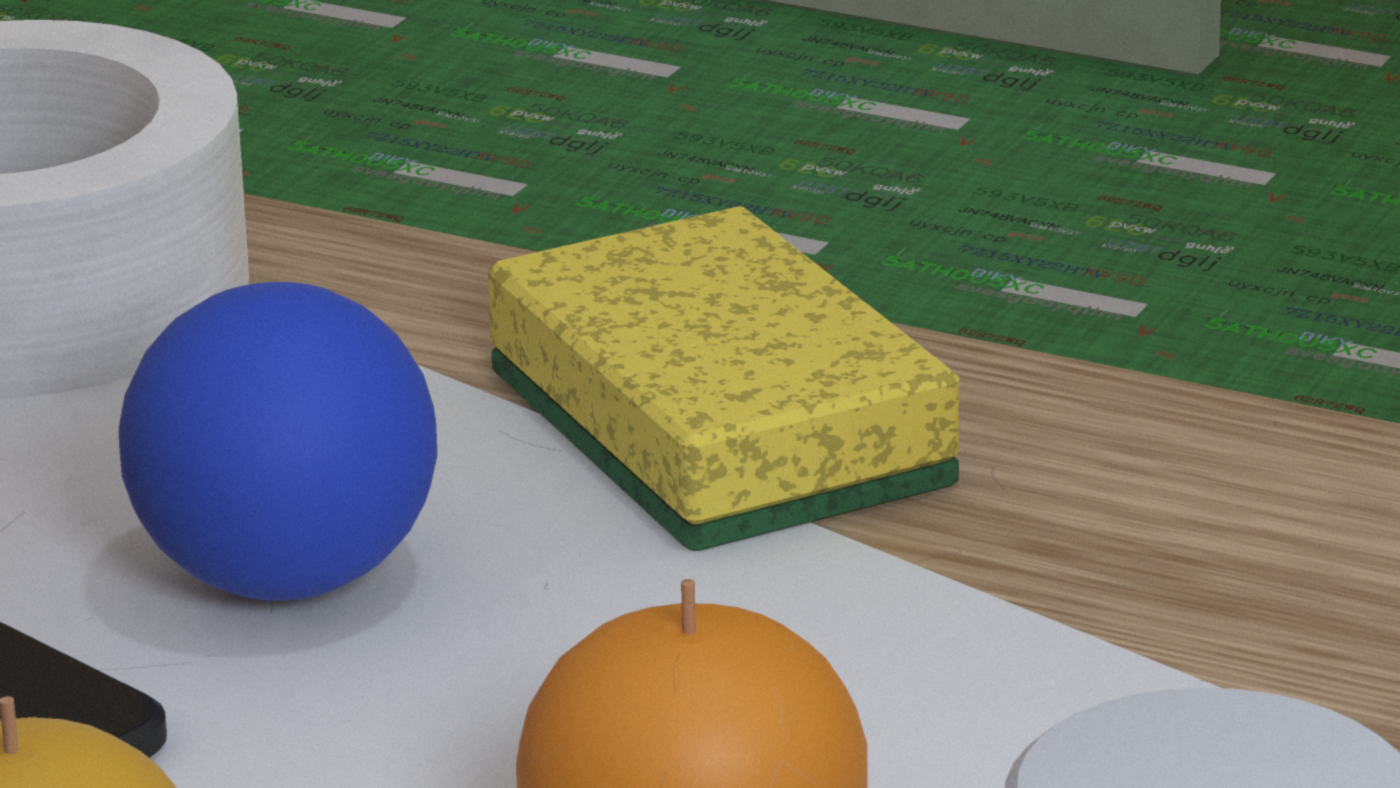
### What's the distance from my viewpoint to the sponge seen at <723, 377> (mm)?
1068 mm.

### Measure the straight-line distance from the ball seen at <277, 441> to the sponge seen at <723, 377>. Use mm.
115 mm.

### Camera distance of the ball seen at <277, 441> (mm)?
999 mm.

### So how far away from us is the point at <979, 608> in this picture (mm)?
1030 mm.

### How far is the point at <686, 469> from where the picture was taken (mm)?
1046 mm.

